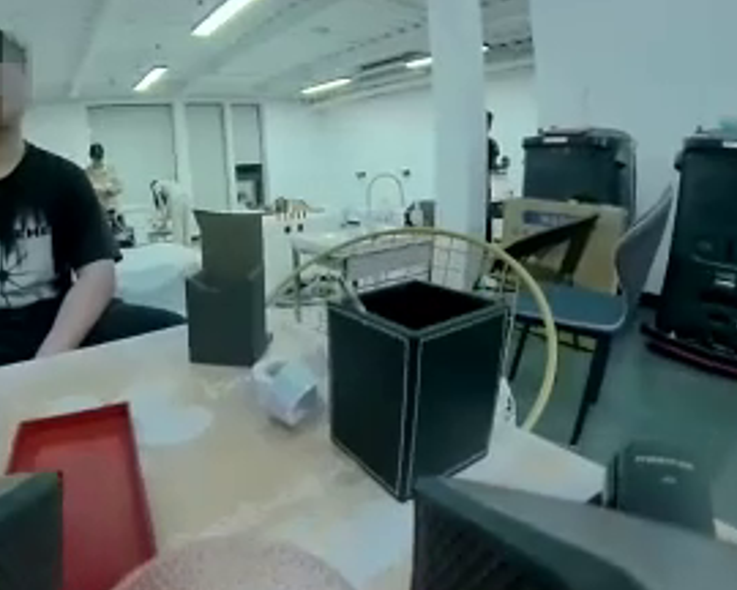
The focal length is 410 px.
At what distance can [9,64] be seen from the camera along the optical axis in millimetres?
517

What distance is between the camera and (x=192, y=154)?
13.972ft

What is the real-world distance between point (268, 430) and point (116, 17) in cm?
386.2

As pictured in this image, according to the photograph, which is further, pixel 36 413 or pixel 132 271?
pixel 132 271

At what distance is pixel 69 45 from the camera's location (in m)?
2.950

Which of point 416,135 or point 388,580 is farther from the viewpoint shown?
point 416,135

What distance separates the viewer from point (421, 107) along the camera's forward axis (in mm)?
5486

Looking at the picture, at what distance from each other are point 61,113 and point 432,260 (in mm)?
4345

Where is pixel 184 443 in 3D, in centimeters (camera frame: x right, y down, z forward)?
(-14.2, 12.4, 30.1)

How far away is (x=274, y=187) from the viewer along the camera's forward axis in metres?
4.707

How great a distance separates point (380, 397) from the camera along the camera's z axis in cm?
25.9

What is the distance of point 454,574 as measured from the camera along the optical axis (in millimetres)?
74

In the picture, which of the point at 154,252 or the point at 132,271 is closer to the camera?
the point at 132,271

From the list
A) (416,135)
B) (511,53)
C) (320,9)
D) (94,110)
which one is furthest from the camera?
(416,135)

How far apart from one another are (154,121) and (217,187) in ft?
3.600

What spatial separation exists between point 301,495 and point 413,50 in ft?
17.508

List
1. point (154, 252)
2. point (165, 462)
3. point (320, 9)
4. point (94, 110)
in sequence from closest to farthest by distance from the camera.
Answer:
1. point (165, 462)
2. point (154, 252)
3. point (320, 9)
4. point (94, 110)

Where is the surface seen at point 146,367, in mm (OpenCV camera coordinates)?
(-247, 87, 418)

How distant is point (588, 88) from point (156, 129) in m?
4.208

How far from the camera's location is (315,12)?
332.6 cm

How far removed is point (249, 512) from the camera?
9.64 inches

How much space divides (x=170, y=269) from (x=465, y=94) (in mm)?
1909

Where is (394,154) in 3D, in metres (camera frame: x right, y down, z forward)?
(0.401, -1.869, 5.514)
